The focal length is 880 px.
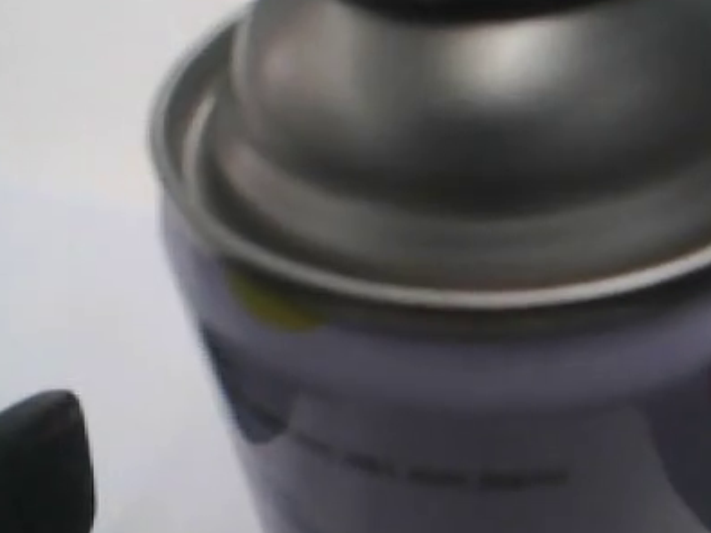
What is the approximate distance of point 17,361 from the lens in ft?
0.792

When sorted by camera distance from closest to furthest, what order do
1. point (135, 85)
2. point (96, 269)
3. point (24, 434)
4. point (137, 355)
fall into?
point (24, 434)
point (137, 355)
point (96, 269)
point (135, 85)

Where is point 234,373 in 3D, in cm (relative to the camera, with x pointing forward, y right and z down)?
(7.3, -1.0, 0.9)

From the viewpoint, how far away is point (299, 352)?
0.210ft

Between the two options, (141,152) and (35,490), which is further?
(141,152)

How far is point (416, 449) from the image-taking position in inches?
2.52

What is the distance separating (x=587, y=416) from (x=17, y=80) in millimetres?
345

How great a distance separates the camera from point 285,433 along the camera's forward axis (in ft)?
0.234

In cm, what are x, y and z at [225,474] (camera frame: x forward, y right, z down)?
(20.5, -2.9, 4.7)

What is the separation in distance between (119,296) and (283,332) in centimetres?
20.1

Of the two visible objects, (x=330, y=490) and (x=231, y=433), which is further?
(x=231, y=433)

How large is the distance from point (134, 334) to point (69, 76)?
0.157 m

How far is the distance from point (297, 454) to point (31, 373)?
18.3 centimetres

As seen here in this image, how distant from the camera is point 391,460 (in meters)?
0.066

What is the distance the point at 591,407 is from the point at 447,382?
0.010 meters

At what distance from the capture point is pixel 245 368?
7.0 cm

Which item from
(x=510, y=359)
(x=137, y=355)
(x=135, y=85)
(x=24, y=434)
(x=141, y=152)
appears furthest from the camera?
(x=135, y=85)

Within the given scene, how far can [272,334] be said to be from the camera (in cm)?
6.5

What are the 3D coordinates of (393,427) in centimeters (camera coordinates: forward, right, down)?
(6.3, 0.3, 1.1)

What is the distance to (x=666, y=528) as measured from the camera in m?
0.072

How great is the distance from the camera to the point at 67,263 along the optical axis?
0.885ft

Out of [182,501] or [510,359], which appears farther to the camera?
[182,501]

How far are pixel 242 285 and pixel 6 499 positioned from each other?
5.6 cm
